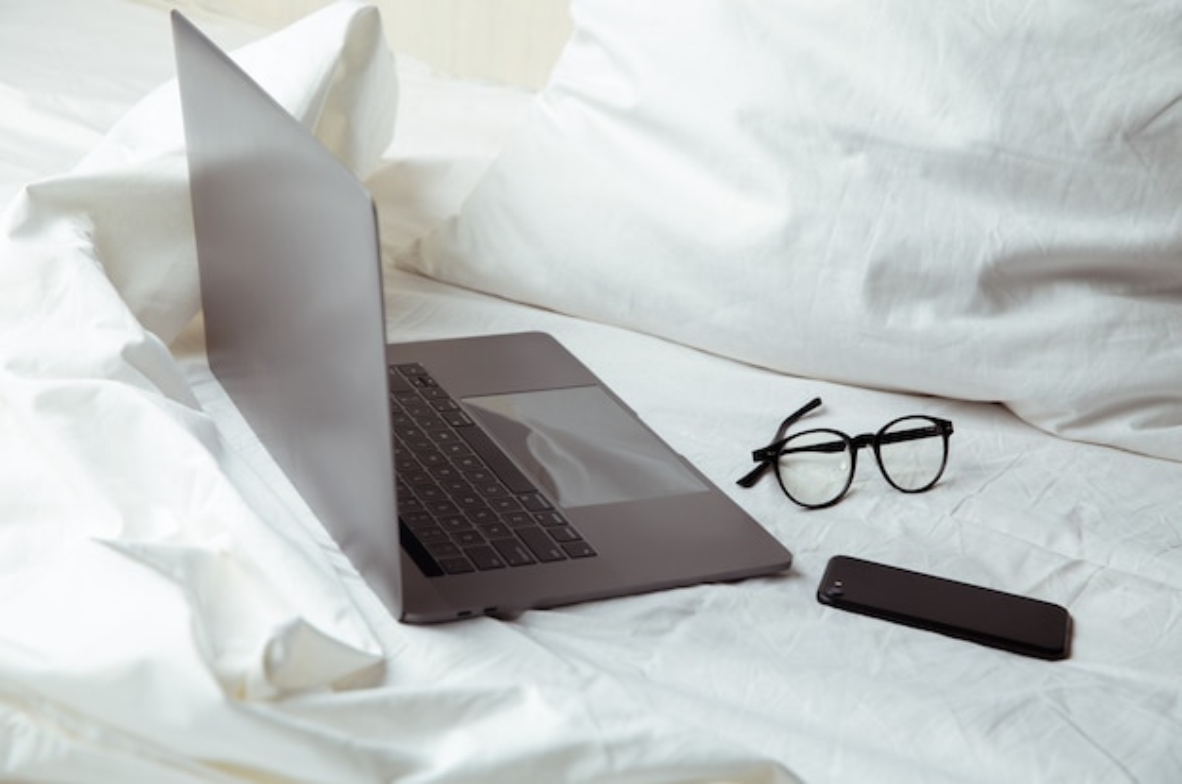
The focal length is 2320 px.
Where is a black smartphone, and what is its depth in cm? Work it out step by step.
Location: (946, 607)
Endpoints: (822, 579), (1069, 637)
Span in the image = sqrt((1069 - 822)**2 + (637 - 579)**2) = 254 px
Real span ~ 13.5 cm
Distance from the camera = focal length * real span / span in the image = 2320 * 13.5 / 254 = 123.3 cm
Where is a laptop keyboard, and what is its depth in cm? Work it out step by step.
Location: (465, 490)
Endpoints: (389, 369), (527, 565)
Span in the image = sqrt((527 - 389)**2 + (565 - 369)**2) = 240 px
Real span ~ 13.1 cm
Distance from the camera = focal length * real span / span in the image = 2320 * 13.1 / 240 = 126.6 cm
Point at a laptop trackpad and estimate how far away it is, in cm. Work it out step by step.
Location: (582, 446)
Endpoints: (465, 403), (703, 490)
Span in the image = sqrt((703 - 465)**2 + (490 - 403)**2) = 253 px
Real span ~ 14.8 cm
Distance from the camera = focal length * real span / span in the image = 2320 * 14.8 / 253 = 135.7 cm
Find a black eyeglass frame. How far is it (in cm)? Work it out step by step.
Location: (850, 446)
Endpoints: (754, 460), (946, 441)
Span in the image = sqrt((946 - 754)**2 + (460 - 441)**2) = 193 px
Real span ~ 11.4 cm
Distance from the camera = focal length * real span / span in the image = 2320 * 11.4 / 193 = 137.0 cm
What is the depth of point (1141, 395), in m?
1.42
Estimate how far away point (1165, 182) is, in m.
1.39
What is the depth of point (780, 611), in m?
1.23
